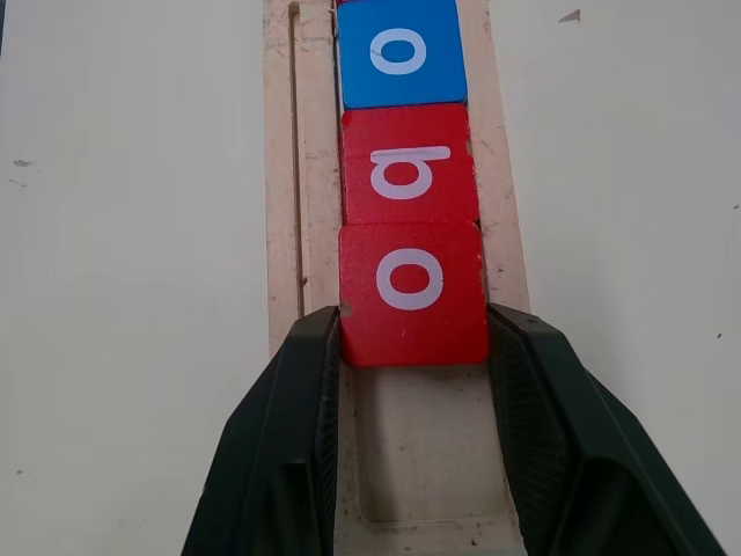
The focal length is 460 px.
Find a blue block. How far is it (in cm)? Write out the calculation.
Position in the image: (400, 46)
Edge pixels: (341, 56), (461, 47)
Size in the image = √((461 − 341)² + (56 − 47)²) = 120 px
Physical size ≈ 2.9 cm
Distance from the camera = focal length × physical size / size in the image = 460 × 2.9 / 120 = 11.1 cm
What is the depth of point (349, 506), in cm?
9.3
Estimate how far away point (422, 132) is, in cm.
10.4
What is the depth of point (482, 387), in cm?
9.9
